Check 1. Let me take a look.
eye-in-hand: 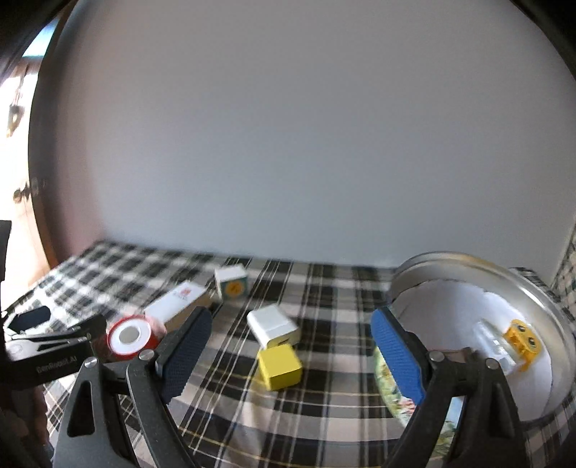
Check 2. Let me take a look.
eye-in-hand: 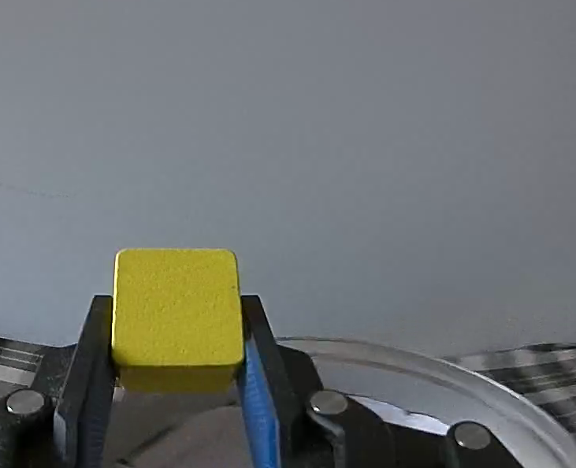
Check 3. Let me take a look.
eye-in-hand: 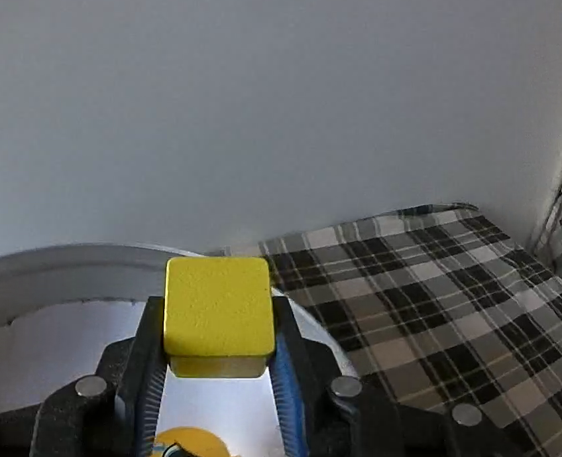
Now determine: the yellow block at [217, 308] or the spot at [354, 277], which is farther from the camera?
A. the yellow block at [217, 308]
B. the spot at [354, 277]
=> B
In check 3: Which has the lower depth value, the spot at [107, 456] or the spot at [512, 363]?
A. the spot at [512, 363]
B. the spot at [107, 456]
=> B
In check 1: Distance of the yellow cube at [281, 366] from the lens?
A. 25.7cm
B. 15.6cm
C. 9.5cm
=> B
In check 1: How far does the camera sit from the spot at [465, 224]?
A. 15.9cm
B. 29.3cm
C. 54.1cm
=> B
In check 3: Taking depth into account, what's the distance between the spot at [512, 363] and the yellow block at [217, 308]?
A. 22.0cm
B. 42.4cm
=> A
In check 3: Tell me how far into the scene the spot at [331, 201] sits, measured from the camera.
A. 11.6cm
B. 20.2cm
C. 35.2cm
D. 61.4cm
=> C
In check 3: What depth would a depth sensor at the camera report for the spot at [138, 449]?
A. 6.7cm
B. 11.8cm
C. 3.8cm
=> A
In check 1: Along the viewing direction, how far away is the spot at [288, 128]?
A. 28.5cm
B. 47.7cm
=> A
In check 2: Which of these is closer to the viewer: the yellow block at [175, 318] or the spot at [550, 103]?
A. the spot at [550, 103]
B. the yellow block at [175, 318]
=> B
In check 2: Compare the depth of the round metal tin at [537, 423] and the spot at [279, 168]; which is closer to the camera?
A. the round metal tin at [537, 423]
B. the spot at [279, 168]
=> A
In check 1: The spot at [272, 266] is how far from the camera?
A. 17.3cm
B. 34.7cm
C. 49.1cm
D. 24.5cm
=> B
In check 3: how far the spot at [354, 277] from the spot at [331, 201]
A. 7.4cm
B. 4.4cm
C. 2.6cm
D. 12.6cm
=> A
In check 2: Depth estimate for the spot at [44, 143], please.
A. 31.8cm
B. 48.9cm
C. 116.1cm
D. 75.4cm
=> A
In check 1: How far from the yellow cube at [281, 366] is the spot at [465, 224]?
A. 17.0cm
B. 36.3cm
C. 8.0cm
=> B
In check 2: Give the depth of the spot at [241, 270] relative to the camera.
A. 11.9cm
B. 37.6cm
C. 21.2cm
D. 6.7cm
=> B
